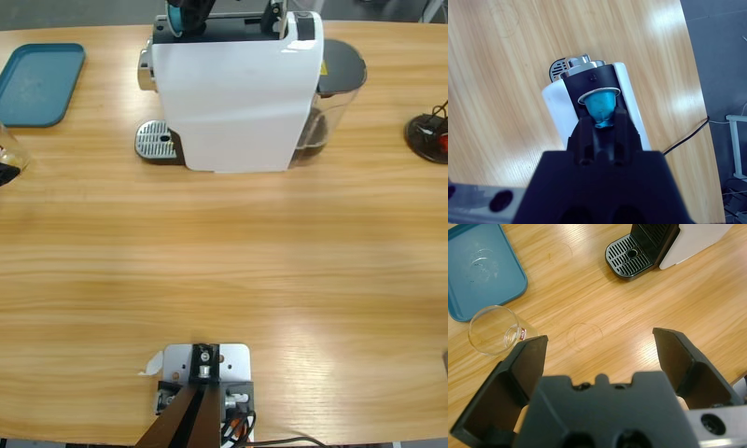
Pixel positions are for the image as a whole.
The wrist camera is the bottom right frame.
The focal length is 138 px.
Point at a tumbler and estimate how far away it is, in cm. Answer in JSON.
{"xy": [492, 330], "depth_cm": 28.0}
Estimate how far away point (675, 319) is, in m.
0.291
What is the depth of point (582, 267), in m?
0.303
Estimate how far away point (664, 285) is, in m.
0.301
